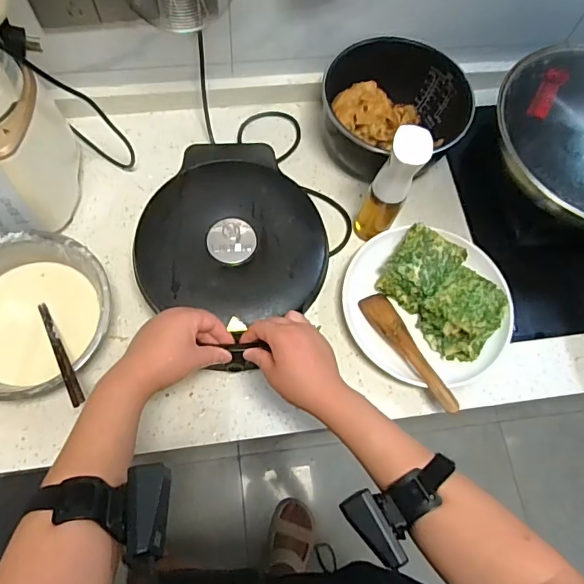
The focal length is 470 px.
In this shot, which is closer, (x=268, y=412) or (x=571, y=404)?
(x=268, y=412)

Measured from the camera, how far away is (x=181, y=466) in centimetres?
131.6

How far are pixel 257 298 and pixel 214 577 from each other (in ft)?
1.055

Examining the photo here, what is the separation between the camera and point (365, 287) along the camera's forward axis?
0.750m

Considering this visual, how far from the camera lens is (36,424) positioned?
2.095ft

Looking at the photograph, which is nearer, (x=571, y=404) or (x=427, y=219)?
(x=427, y=219)

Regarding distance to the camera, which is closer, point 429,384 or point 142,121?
point 429,384

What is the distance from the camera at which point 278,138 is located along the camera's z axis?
833 millimetres

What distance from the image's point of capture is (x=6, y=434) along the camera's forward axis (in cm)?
62.8

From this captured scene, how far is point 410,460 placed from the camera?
0.456m

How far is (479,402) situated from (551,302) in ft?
0.748

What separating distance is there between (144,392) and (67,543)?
15.5 centimetres

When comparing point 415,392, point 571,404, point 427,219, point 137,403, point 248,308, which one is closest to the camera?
point 137,403

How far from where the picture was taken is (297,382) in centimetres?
52.3

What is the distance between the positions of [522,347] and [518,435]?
0.859 metres

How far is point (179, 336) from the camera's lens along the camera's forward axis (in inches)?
20.34

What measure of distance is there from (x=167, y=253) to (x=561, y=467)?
1350 millimetres

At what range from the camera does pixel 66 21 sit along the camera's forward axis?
2.184 feet

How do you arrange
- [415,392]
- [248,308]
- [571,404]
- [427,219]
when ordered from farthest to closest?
[571,404], [427,219], [415,392], [248,308]

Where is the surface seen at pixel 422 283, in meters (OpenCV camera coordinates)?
(0.191, -0.012, 0.708)

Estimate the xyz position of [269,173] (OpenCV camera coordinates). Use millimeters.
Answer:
(-35, -175, 696)

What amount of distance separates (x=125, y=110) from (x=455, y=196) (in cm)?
59.7

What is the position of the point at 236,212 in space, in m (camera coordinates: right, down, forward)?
(-0.080, -0.114, 0.671)
